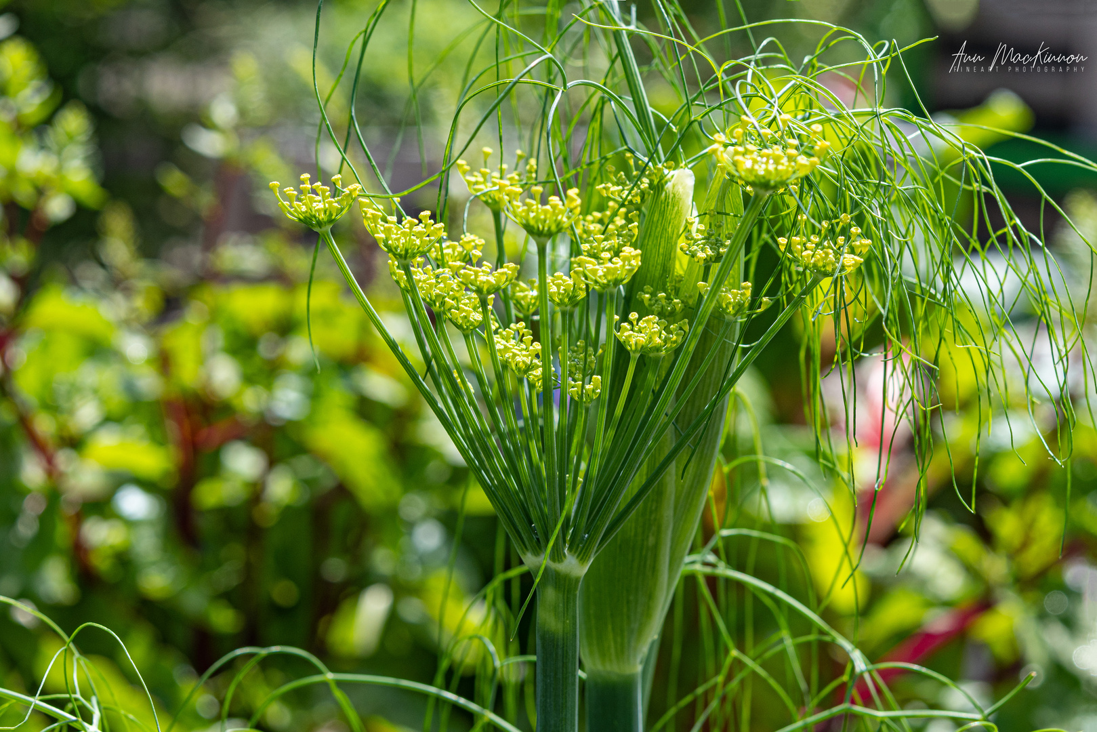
The estimated depth of the thin green stem seen at column 549, row 393 from the camera is 14.8 cm.
The estimate for the length of the yellow-green florets seen at column 769, row 152 is 1.4 cm.
Along the camera's viewing axis, the yellow-green florets seen at column 769, row 152 is 13.8 cm out.
The physical length of the thin green stem seen at column 549, row 393 comes to roughly 4.2 cm.
